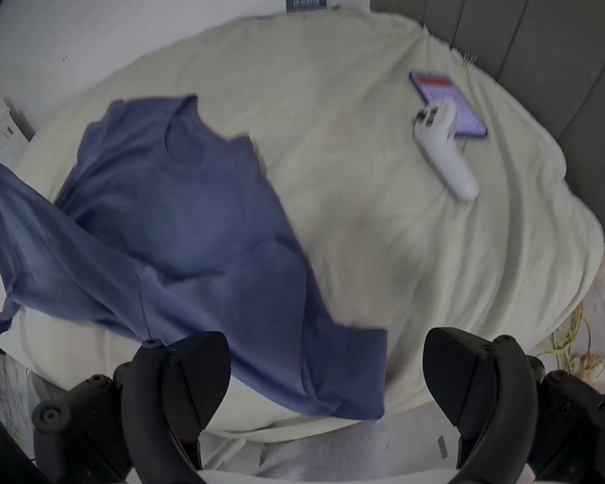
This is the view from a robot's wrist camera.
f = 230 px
Query: the spot at (289, 195) or the spot at (336, 57) nearer to camera
Result: spot at (289, 195)
Query: What depth would a depth sensor at the camera report for the spot at (322, 341) in inches?
Result: 5.9
Query: What depth does the camera see the spot at (146, 155) at in inches?
Result: 10.3
Query: Please identify which of the spot at (413, 197) and the spot at (195, 344) is nearest the camera.
Result: spot at (195, 344)
Query: Is it more than 3 inches from the camera to the spot at (258, 372)?
Result: yes
